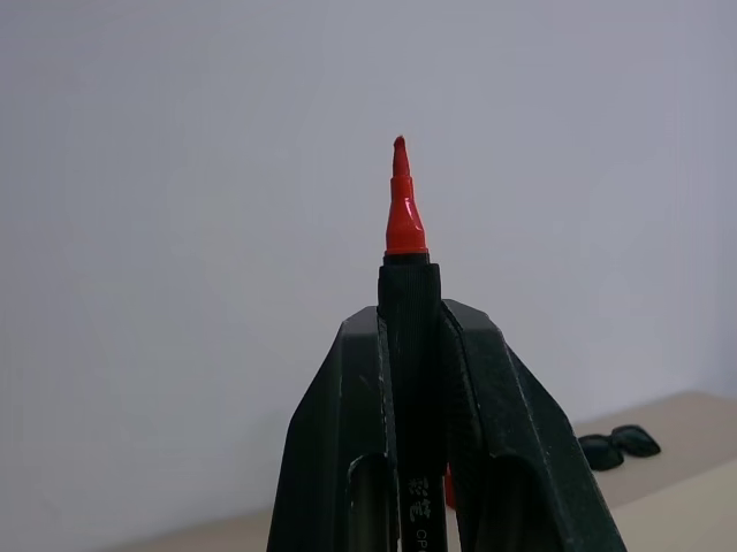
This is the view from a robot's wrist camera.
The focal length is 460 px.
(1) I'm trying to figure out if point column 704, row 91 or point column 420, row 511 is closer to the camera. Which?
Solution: point column 420, row 511
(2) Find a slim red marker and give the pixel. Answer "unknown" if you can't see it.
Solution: column 407, row 220
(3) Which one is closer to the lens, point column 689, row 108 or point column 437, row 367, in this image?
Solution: point column 437, row 367
